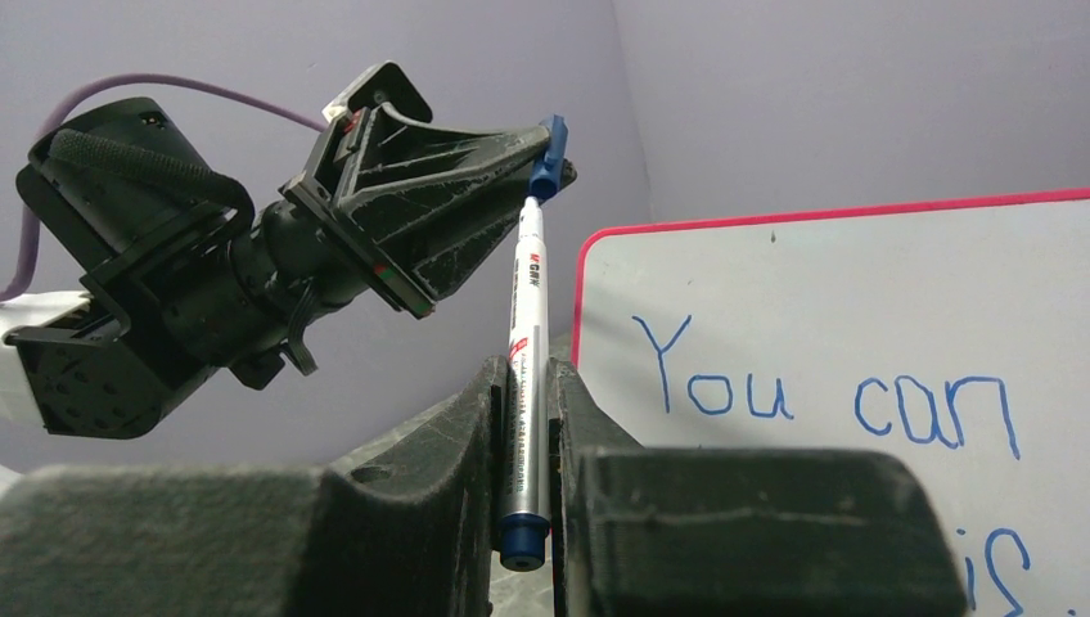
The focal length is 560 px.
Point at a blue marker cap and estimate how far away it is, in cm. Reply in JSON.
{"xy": [523, 527], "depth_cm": 10.3}
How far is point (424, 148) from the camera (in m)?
0.251
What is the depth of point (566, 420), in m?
0.101
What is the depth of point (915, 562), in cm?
3.0
